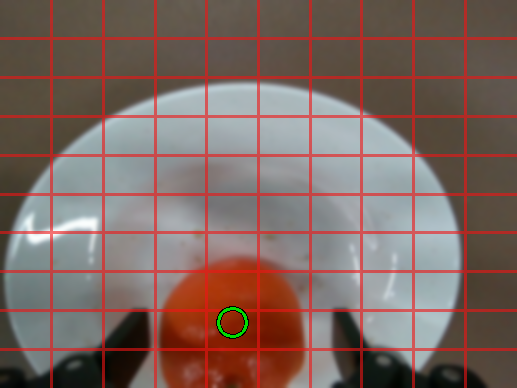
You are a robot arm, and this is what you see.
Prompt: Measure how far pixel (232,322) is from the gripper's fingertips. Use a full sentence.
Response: Pixel (232,322) is located 1.4 inches from the end effector's fingertips.

